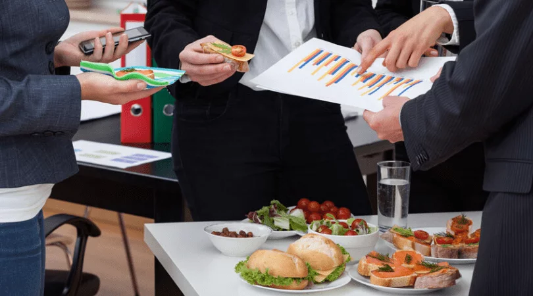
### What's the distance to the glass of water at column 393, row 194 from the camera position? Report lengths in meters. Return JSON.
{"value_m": 2.16}

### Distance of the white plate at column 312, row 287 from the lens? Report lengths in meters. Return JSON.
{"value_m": 1.93}

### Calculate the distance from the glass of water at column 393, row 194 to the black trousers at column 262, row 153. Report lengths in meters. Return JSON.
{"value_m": 0.30}

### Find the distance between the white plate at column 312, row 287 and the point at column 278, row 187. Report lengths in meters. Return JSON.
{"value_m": 0.48}

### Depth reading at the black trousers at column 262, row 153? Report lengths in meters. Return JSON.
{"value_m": 2.32}

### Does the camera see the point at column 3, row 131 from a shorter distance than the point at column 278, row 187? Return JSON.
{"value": true}

